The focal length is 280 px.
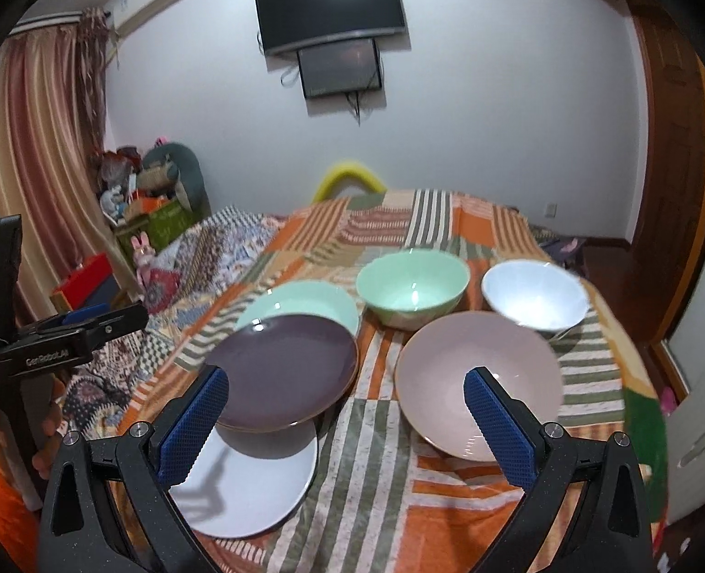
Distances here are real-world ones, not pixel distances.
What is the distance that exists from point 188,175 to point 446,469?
1.764 m

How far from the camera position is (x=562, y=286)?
30.3cm

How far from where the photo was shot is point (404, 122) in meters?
1.264

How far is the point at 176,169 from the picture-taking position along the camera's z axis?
1.324 metres

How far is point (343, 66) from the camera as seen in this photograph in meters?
1.061

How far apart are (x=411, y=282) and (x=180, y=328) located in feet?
1.923

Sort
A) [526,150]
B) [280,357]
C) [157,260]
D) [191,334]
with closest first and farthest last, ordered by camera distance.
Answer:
[280,357], [191,334], [157,260], [526,150]

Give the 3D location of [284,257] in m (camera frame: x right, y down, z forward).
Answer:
(-0.165, -0.072, 0.675)

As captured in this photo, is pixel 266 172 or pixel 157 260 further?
pixel 266 172

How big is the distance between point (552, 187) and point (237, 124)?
74.16 inches

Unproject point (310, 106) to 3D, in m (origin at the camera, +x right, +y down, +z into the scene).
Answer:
(-0.213, -0.942, 1.254)

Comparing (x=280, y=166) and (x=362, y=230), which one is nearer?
(x=362, y=230)

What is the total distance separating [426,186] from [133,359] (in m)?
1.518

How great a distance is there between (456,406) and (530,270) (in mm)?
221

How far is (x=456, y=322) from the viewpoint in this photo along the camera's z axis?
0.272 metres

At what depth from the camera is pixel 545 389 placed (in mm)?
195

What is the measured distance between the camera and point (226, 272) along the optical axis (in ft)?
2.685

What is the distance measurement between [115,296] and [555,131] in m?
2.307

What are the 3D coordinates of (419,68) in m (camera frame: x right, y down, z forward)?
(0.345, -1.094, 1.082)

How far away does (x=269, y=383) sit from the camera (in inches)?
11.32

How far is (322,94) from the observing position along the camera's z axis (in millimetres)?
1159

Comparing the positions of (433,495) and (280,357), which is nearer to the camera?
(433,495)

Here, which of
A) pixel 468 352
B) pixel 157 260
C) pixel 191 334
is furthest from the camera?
pixel 157 260
